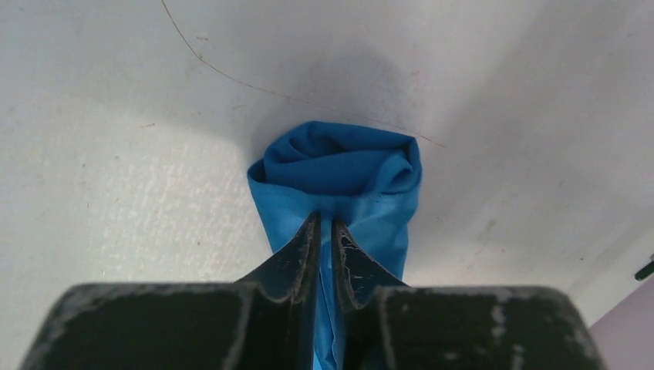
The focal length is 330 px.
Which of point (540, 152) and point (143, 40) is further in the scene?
point (540, 152)

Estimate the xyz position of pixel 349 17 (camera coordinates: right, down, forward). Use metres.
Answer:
(0.008, -0.067, 0.130)

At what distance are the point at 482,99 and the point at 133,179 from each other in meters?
0.179

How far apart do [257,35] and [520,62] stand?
143mm

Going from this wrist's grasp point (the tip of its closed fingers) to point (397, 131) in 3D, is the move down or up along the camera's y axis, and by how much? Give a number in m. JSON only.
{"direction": "up", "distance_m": 0.047}

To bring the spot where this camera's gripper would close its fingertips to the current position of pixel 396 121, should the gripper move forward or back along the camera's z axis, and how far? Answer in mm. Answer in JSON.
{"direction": "forward", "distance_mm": 20}

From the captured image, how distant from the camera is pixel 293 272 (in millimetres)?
85

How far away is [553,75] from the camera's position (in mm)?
194

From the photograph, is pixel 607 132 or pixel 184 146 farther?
pixel 607 132

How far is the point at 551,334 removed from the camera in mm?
31

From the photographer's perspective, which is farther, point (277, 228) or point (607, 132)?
point (607, 132)

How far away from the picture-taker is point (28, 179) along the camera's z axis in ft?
0.396

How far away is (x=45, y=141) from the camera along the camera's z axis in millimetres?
116

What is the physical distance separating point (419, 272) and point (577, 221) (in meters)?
0.194

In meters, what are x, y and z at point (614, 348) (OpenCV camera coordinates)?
(0.585, 0.331, 0.674)

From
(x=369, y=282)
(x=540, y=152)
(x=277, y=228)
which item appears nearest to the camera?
(x=369, y=282)

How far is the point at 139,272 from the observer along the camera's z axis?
16.4cm

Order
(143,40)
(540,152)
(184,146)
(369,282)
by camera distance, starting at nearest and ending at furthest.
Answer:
(369,282) < (143,40) < (184,146) < (540,152)

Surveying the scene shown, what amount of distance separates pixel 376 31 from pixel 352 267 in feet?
0.329

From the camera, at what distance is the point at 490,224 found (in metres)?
0.271

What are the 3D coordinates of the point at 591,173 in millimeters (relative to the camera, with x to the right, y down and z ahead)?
(230, -12, 287)

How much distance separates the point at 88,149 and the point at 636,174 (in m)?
0.442

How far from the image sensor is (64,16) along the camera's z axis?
0.323 feet

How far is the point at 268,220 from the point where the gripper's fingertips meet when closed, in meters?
0.028

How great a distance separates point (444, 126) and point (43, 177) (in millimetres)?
185

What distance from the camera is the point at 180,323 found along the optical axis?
0.032 meters

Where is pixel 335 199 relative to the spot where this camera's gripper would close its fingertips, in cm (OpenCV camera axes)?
(0.4, -1.2, -0.6)
